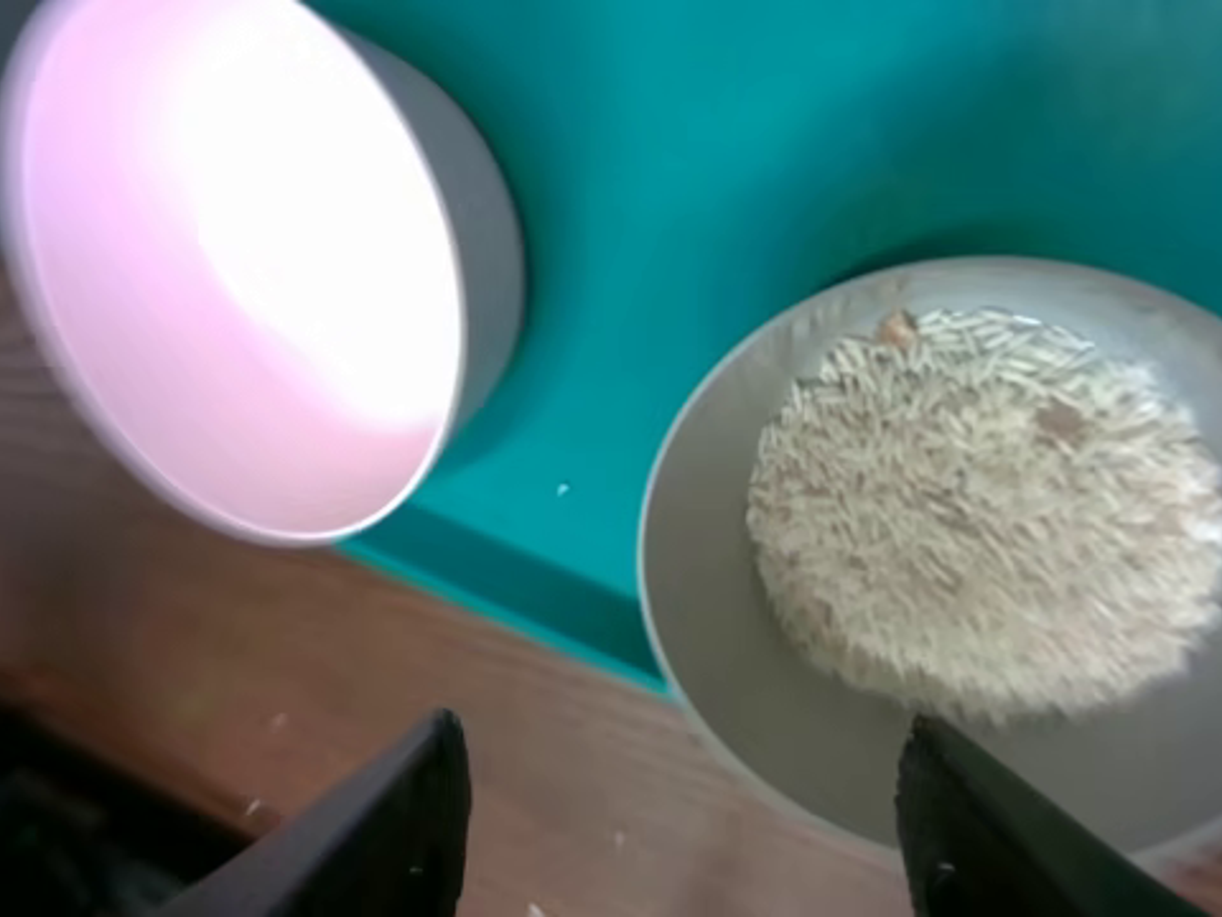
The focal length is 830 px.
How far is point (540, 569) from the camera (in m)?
0.23
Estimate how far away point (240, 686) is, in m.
0.30
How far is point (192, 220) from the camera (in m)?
0.20
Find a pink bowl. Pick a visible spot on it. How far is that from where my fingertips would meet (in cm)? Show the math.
Where the fingertips would meet: pixel (678, 759), depth ≈ 9.5 cm
Pink bowl: pixel (271, 304), depth ≈ 20.6 cm
Ahead = object depth − fingertip depth = 20.6 − 9.5 = 11.1 cm
Right of the fingertips ≈ -10.2 cm
Down from the fingertips ≈ -7.3 cm
Distance = √(ahead² + right² + down²) = √(11.1² + (-10.2)² + (-7.3)²) = 16.7 cm
